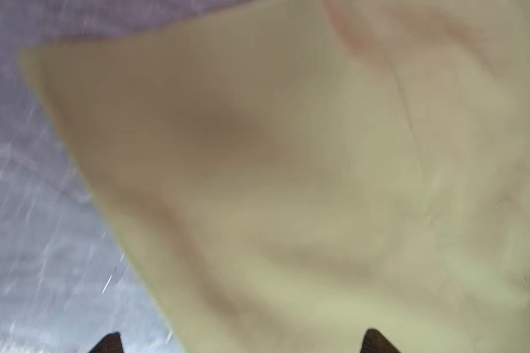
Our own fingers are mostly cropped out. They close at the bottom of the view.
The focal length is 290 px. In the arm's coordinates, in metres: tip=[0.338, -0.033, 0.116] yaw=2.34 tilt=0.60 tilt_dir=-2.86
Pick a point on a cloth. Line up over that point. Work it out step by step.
Cloth: pixel (324, 149)
Spot straight below the gripper: (194, 270)
Offset right in the picture ≈ 0.099 m
Offset up in the picture ≈ 0.079 m
Picture right, in the arm's axes = (cos(yaw), sin(yaw)) = (cos(2.34), sin(2.34)) = (-0.696, 0.718)
Picture up, in the arm's axes = (-sin(yaw), cos(yaw)) = (-0.718, -0.696)
Move = offset right · picture right + offset up · picture up = 0.099 · (-0.696, 0.718) + 0.079 · (-0.718, -0.696) = (-0.126, 0.016) m
New position = tip + move = (0.338, -0.033) + (-0.126, 0.016) = (0.212, -0.017) m
Distance to move = √((-0.126)² + 0.016²) = 0.127 m
Lined up before the move (within 0.02 m)? 0.127 ≥ 0.02, so no
